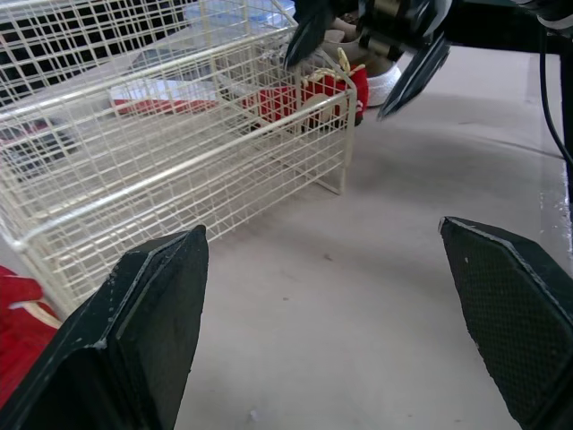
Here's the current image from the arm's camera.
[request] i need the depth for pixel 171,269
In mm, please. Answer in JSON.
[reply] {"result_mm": 71}
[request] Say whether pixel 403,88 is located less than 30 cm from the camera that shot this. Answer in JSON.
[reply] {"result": true}
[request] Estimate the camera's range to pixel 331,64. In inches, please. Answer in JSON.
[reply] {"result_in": 11.7}
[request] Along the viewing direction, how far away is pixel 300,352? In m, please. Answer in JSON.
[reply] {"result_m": 0.226}
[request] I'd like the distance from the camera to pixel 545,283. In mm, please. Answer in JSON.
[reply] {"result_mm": 63}
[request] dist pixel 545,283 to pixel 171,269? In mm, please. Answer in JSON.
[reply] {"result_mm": 70}
